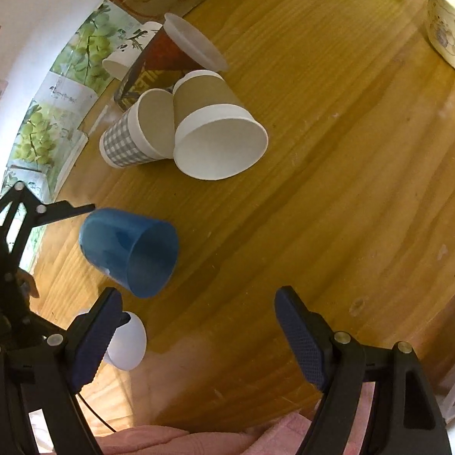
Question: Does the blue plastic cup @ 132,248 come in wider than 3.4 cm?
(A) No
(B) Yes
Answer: (B) Yes

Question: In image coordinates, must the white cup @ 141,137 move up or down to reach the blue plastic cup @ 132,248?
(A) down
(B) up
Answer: (A) down

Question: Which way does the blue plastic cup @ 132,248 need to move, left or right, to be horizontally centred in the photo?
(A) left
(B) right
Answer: (B) right

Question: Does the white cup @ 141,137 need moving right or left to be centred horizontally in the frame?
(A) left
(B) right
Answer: (B) right

